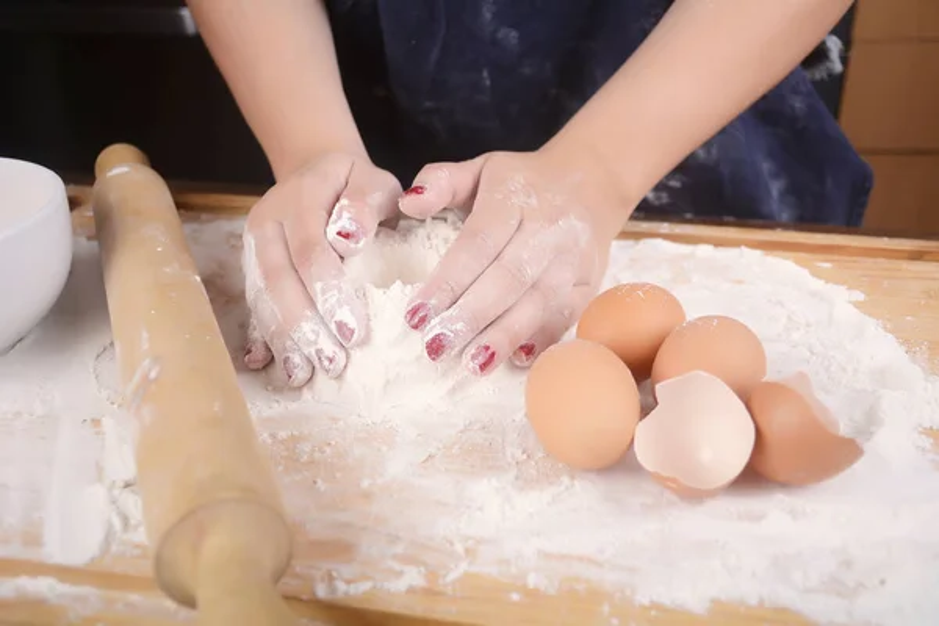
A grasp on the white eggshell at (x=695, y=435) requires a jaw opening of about 45 millimeters.
